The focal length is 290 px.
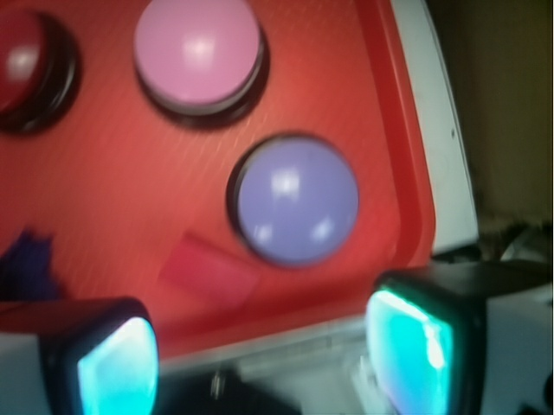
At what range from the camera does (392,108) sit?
0.618 feet

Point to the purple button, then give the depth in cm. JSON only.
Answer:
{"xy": [295, 201], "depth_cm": 16.0}

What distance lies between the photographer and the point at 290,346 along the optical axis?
196 mm

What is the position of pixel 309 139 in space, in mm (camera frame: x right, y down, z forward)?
(27, -42, 166)

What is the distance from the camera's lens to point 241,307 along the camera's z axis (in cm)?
19.8

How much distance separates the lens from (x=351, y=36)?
7.61 inches

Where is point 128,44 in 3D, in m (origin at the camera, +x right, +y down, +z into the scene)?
(-0.091, -0.113, 0.185)

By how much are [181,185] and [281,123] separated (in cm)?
8.0

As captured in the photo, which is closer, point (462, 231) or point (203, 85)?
point (203, 85)

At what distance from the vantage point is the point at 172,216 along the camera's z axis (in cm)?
19.2

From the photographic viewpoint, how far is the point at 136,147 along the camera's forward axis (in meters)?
0.188

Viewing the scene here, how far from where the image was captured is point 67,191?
0.610ft

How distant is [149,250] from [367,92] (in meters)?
0.186

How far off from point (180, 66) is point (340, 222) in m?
0.125

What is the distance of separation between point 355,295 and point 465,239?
0.099 meters

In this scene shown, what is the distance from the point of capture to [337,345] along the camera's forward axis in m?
0.200
